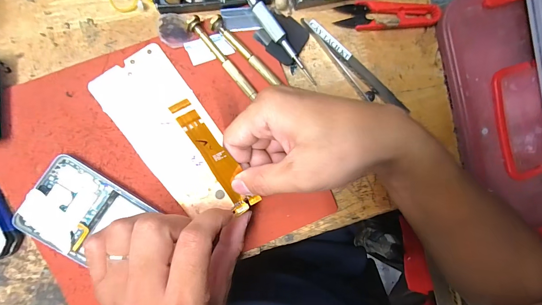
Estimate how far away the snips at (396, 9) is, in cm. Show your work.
Endpoints: (334, 9), (441, 9)
Real size ≈ 10.1 cm
Size in the image = 441 − 334 = 107 px
Focal length ≈ 280 px
Distance = focal length × real size ÷ size in the image = 280 × 10.1 ÷ 107 = 26.4 cm
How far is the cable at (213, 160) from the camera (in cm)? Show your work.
Endpoints: (177, 102), (250, 208)
Real size ≈ 9.7 cm
Size in the image = √((250 − 177)² + (208 − 102)²) = 129 px
Distance = focal length × real size ÷ size in the image = 280 × 9.7 ÷ 129 = 21.1 cm
